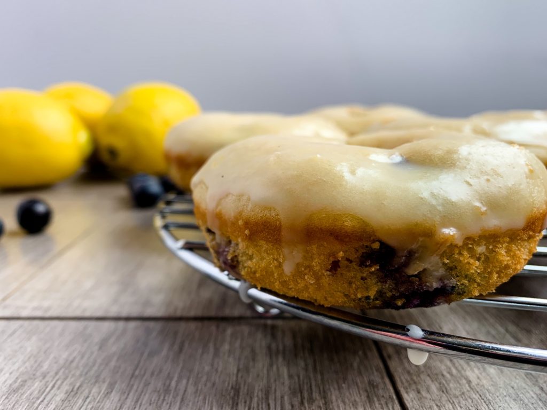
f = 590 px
Compared with the glazed donut near (229, 132), is the blueberry near (145, 190) closer to the camera?
no
Compared with the yellow lemon near (142, 126), is the spot at pixel (352, 8) closer to the camera?
no
Compared with the spot at pixel (284, 7), is the spot at pixel (366, 285) closer to the camera?
yes
How far is the yellow lemon near (142, 126) away from the blueberry near (145, 190) (centimetres)?
~5.4 centimetres
Please report the distance between the lens and the spot at pixel (388, 66). In centimetres, please.
~43.3 centimetres
Roughly how far is the spot at pixel (284, 7) from the glazed donut near (229, 132) in the actual scene (centimetres)?
~22.9 centimetres
